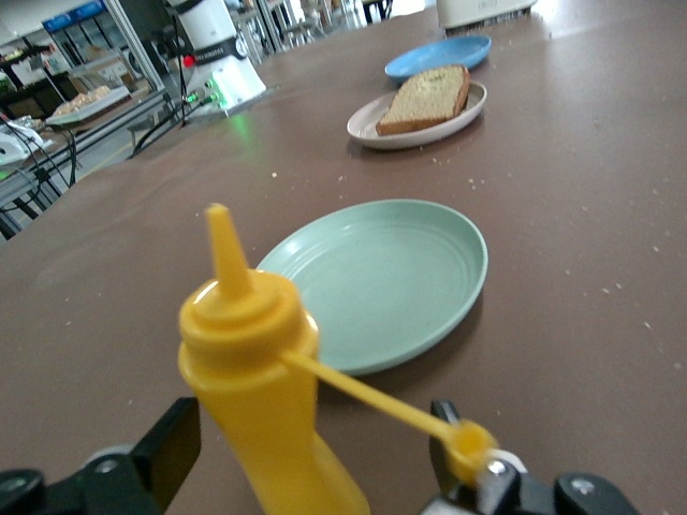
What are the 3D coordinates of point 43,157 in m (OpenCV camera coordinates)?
(-1.018, -0.344, 1.383)

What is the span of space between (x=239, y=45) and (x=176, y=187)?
507 mm

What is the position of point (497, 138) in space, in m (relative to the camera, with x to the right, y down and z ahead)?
(0.182, -0.145, 0.497)

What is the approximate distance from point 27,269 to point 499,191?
25.78 inches

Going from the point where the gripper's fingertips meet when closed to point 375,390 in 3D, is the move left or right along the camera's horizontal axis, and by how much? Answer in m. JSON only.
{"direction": "right", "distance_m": 0.029}

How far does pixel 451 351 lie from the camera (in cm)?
27.4

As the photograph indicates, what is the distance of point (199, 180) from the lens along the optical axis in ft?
2.272

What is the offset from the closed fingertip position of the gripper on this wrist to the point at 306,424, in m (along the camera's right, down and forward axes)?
(-0.003, -0.001, -0.018)

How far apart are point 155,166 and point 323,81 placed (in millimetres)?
440

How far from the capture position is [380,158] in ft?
1.811

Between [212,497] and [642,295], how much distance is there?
295mm

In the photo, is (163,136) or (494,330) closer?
(494,330)

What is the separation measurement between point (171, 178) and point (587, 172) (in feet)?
2.149

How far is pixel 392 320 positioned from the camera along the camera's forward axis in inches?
11.93

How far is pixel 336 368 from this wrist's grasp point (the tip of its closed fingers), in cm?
10.3

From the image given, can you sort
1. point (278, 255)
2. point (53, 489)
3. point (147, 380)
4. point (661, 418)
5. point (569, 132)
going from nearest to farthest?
1. point (53, 489)
2. point (661, 418)
3. point (147, 380)
4. point (278, 255)
5. point (569, 132)

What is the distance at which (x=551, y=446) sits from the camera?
0.210m

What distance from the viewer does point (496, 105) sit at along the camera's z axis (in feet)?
1.893

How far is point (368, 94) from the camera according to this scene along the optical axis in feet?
2.616

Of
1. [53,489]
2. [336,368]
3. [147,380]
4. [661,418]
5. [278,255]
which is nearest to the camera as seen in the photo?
[53,489]

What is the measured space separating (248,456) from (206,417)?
0.163 m

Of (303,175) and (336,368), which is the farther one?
(303,175)

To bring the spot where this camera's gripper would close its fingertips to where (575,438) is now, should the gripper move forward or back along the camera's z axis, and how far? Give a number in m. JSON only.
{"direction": "forward", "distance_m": 0.046}

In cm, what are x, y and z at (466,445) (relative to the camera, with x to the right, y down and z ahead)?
(3.3, 5.2, 11.4)

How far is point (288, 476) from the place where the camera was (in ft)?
0.514

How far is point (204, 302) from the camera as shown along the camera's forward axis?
129mm

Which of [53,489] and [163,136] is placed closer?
[53,489]
